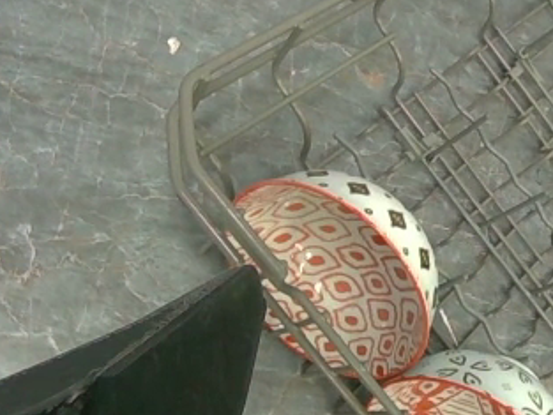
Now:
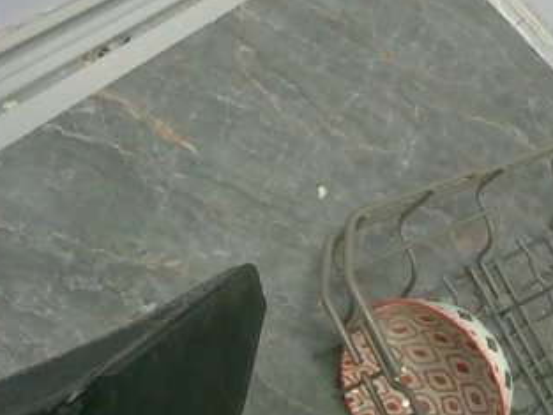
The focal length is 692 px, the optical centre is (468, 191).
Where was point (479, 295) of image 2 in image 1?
[399, 139]
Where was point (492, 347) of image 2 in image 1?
[397, 222]
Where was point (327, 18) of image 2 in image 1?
out of view
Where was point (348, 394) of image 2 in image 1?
hidden
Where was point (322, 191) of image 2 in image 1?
[173, 44]
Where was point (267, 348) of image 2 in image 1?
[134, 256]
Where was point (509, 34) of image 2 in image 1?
out of view
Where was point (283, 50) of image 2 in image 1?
out of view
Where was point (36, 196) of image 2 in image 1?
out of view
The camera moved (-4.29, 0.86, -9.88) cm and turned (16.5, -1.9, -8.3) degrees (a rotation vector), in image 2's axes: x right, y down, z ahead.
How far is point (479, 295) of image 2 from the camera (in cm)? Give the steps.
Same point in image 1: (399, 139)
Lens distortion: small
With the camera's turn undone = (399, 139) rotated by (-16.5, 1.9, 8.3) degrees = (415, 332)
Parallax in x = 415 - 479 = -64 px
Pixels from centre = 415 - 468 = -53 px
Depth = (focal length * move right - pixels from centre * move ahead) / parallax = (692 * (-4.29) - (-53) * (-9.88)) / (-64) = (-2968.68 - 523.64) / (-64) = -3492.32 / (-64) = 54.6 cm
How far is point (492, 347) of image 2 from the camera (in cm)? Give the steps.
Same point in image 1: (397, 222)
Lens distortion: small
With the camera's turn undone = (397, 222) rotated by (-16.5, 1.9, 8.3) degrees = (398, 419)
Parallax in x = 398 - 492 = -94 px
Pixels from centre = 398 - 468 = -70 px
Depth = (focal length * move right - pixels from centre * move ahead) / parallax = (692 * (-4.29) - (-70) * (-9.88)) / (-94) = (-2968.68 - 691.6) / (-94) = -3660.28 / (-94) = 38.9 cm
